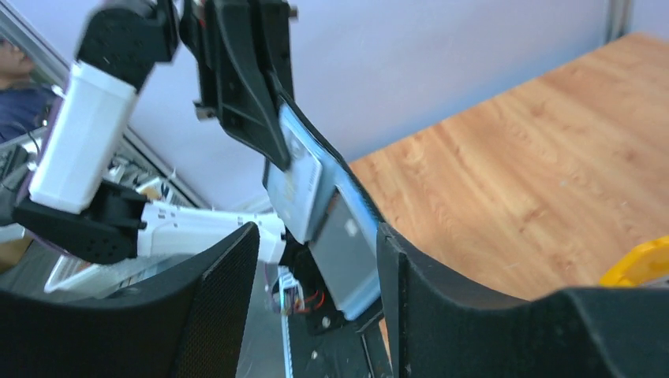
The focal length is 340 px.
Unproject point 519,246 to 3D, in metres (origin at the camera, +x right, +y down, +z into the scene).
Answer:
(0.282, 0.088, 0.505)

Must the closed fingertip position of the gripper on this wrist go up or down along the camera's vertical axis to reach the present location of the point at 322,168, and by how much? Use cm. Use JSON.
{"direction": "up", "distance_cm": 3.1}

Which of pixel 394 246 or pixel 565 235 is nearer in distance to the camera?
pixel 394 246

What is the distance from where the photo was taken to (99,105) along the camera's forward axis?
32.2 cm

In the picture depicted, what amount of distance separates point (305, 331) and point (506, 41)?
2.293 feet

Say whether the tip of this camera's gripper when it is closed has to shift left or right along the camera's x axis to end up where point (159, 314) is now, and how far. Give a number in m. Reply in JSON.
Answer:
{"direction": "left", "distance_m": 0.026}

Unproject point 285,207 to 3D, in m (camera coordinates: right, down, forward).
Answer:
(-0.036, 0.016, 0.268)

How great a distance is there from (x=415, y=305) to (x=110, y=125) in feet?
1.185

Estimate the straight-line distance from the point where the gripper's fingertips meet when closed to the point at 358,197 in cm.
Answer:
4.9

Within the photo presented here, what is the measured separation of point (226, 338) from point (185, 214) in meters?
0.398

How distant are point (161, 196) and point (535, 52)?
0.970 metres

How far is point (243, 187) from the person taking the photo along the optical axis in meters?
0.830

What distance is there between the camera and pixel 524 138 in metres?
0.639

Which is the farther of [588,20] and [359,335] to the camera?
[588,20]

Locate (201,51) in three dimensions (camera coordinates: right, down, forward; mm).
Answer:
(-98, -102, 254)

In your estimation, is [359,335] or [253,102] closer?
[253,102]

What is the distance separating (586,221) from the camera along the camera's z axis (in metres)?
0.487

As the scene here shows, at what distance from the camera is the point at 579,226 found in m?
0.487

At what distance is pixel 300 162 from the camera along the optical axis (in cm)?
22.9

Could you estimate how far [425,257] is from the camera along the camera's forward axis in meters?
0.104

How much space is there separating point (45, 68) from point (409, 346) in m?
0.747

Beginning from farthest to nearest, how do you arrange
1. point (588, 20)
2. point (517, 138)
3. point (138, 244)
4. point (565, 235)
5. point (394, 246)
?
point (588, 20) → point (517, 138) → point (565, 235) → point (138, 244) → point (394, 246)

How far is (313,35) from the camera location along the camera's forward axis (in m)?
0.646

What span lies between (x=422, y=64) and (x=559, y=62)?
0.329 m

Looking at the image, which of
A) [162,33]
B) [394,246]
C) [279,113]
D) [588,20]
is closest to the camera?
[394,246]

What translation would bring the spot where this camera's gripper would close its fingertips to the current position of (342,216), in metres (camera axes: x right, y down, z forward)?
(0.013, -0.002, 0.061)

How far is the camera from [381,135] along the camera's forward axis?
2.633ft
